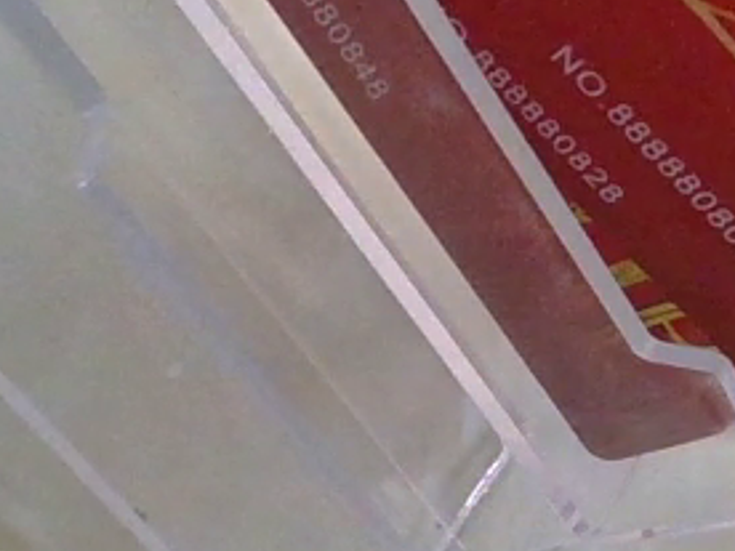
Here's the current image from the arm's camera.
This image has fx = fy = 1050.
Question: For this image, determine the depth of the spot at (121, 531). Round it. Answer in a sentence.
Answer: Along the camera's viewing axis, the spot at (121, 531) is 13 cm out.

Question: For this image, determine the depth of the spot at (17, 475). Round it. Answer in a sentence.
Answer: Along the camera's viewing axis, the spot at (17, 475) is 12 cm out.

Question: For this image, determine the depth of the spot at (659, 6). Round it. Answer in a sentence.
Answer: Along the camera's viewing axis, the spot at (659, 6) is 9 cm out.

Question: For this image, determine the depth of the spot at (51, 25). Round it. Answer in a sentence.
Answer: Along the camera's viewing axis, the spot at (51, 25) is 13 cm out.

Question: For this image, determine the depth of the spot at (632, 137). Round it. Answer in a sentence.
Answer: Along the camera's viewing axis, the spot at (632, 137) is 10 cm out.

